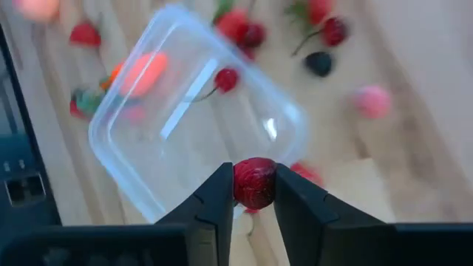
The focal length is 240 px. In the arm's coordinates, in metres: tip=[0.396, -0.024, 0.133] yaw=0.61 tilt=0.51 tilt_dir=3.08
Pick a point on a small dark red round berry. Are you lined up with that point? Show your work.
Small dark red round berry: pixel (255, 182)
Spot straight below the gripper: (259, 174)
Error right in the image: about 0.005 m
Error up in the image: about 0.002 m
Image right, in the arm's axes = (cos(yaw), sin(yaw)) = (cos(0.61), sin(0.61)) = (0.820, 0.573)
Image up, in the arm's axes = (-sin(yaw), cos(yaw)) = (-0.573, 0.820)
Move = error right * image right + error up * image up = 0.005 * (0.820, 0.573) + 0.002 * (-0.573, 0.820) = (0.003, 0.005) m
Target = tip + move = (0.396, -0.024) + (0.003, 0.005) = (0.399, -0.019) m
Distance to move = sqrt(0.003^2 + 0.005^2) = 0.006 m
Lined up (within 0.02 m)? 0.006 < 0.02, so yes
